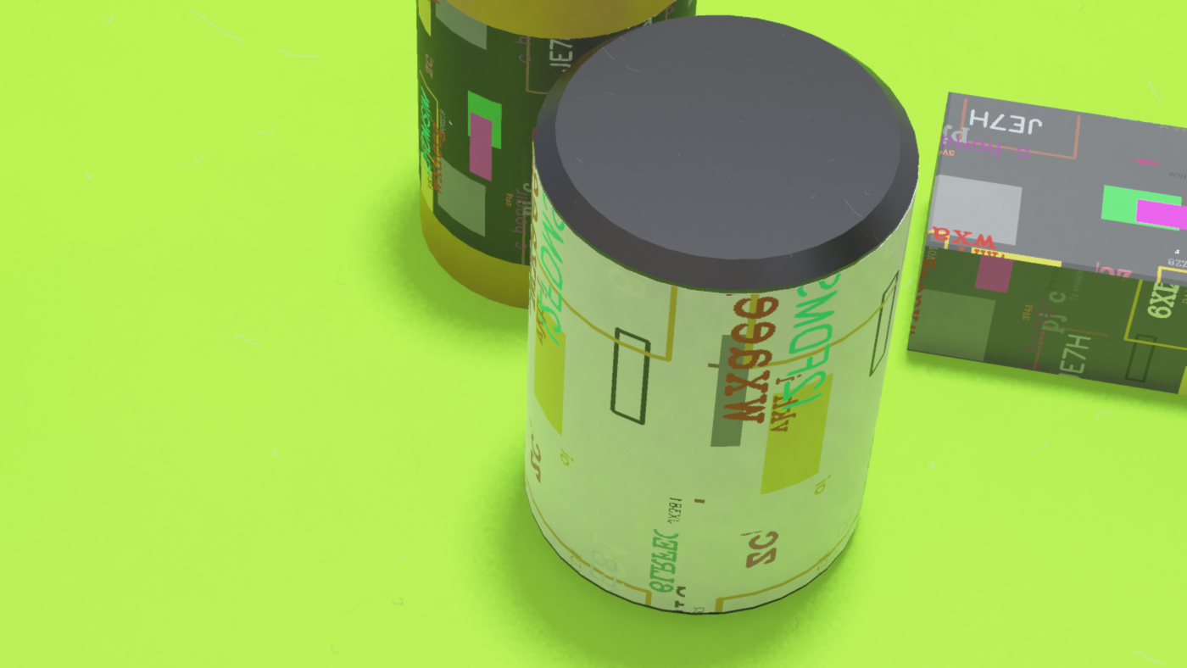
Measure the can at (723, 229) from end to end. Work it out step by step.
Physical span: about 12.6 cm
Edge pixels: (713, 613), (729, 15)
Apparent span = sqrt((729 - 713)^2 + (613 - 15)^2) = 598 px
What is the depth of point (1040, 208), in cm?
63.3
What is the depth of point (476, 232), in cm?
64.5
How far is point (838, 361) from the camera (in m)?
0.547
